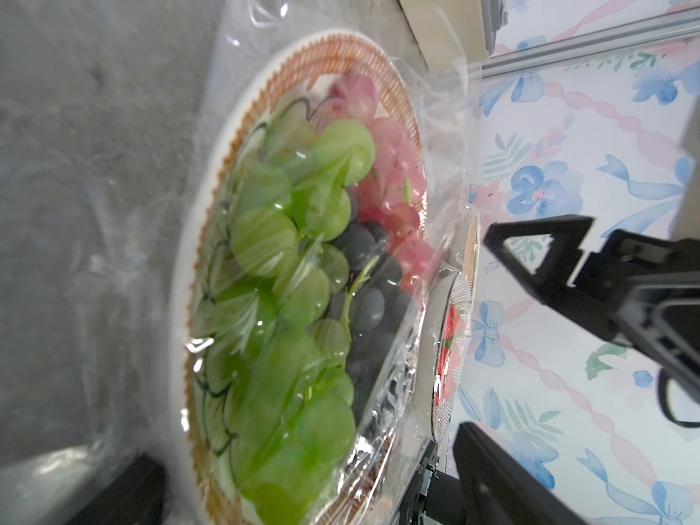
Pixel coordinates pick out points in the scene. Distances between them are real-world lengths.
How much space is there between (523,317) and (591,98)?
1.477 feet

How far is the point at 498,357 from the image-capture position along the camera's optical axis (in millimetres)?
721

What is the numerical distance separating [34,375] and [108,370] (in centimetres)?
1.5

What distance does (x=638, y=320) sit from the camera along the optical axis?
12.5cm

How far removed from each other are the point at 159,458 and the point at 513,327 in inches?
30.34

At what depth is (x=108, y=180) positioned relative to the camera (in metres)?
0.072

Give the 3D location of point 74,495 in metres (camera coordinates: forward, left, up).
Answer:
(0.070, 0.073, -0.058)

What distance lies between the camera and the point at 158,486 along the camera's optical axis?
69 mm

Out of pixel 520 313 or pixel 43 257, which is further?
pixel 520 313

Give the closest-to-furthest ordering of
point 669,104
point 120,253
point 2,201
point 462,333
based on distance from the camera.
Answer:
point 2,201 → point 120,253 → point 462,333 → point 669,104

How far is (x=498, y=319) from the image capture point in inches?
28.44

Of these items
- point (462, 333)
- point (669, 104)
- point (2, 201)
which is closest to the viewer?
point (2, 201)

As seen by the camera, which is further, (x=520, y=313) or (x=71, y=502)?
(x=520, y=313)

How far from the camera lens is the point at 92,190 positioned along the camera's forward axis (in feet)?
0.227

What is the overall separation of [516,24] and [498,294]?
0.521 meters

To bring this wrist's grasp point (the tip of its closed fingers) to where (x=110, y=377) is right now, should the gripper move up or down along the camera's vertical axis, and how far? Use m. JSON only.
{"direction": "up", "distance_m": 0.022}

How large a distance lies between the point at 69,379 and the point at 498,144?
83.3 cm

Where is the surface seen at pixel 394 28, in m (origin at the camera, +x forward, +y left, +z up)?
(0.229, -0.033, 0.167)

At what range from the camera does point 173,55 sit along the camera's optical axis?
0.084 meters

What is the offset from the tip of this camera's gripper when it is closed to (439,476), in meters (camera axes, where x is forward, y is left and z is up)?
(0.377, -0.147, -0.263)

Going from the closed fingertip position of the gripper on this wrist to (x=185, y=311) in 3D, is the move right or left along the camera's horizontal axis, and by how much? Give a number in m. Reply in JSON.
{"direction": "left", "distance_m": 0.030}

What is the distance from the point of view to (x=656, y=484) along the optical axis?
0.602 m

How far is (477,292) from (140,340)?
0.758 metres

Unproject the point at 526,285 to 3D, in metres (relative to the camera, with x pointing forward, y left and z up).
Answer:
(0.228, -0.129, -0.016)

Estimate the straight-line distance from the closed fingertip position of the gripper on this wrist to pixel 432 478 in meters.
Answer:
0.475

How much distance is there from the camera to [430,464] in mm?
494

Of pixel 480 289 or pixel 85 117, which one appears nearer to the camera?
pixel 85 117
